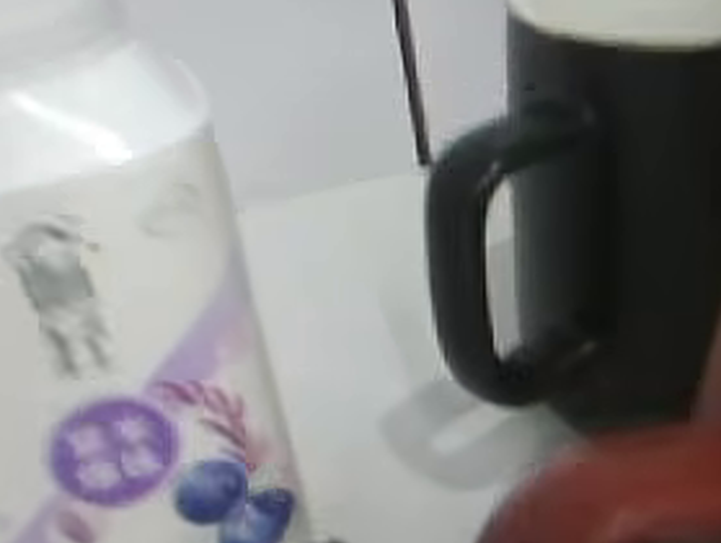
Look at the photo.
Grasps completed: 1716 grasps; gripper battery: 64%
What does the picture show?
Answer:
A white bottle with a printed fruit design stands near a black mug on a white surface, with a blurry red object in the lower right corner.
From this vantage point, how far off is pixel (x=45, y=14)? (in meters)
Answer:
~0.182 m
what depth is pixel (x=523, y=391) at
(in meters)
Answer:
~0.234 m
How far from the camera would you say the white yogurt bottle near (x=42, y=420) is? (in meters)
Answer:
~0.193 m
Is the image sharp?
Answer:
No, it's blurry
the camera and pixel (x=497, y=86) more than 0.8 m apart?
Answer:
no
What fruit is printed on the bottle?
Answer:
The bottle has blue berries printed on it.
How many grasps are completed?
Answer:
1716 grasps have been completed.
